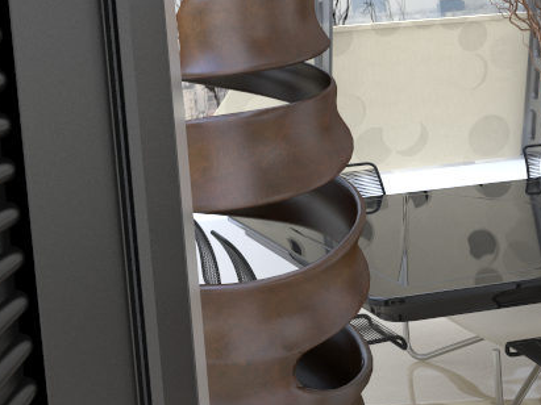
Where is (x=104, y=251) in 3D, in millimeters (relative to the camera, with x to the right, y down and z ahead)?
(-159, 47, 1125)

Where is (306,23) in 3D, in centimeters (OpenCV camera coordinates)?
(8, -43, 274)

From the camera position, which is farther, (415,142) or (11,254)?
(415,142)

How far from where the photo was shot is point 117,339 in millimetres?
1164

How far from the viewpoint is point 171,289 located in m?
1.64

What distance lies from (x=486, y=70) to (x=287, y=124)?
5.40 m

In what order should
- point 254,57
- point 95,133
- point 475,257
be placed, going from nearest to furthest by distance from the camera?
point 95,133 → point 254,57 → point 475,257

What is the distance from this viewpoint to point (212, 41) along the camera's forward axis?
2703 mm

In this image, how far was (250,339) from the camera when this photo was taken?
2.73 m

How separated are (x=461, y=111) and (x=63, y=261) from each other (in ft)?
23.5

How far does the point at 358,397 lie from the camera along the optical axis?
2881 mm

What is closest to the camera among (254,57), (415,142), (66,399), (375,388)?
(66,399)

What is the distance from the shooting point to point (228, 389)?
2.81m

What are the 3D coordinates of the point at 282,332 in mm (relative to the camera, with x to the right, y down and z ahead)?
(28, 299, 2717)

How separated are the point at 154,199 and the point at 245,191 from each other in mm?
1150

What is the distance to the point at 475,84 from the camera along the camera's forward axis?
25.8 feet

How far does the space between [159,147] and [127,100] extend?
0.35 metres

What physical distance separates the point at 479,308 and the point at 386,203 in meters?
2.13

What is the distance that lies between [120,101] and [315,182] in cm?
146

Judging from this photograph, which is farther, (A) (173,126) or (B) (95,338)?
(A) (173,126)

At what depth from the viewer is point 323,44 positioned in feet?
9.06

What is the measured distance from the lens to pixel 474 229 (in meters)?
5.15

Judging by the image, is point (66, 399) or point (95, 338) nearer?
point (66, 399)
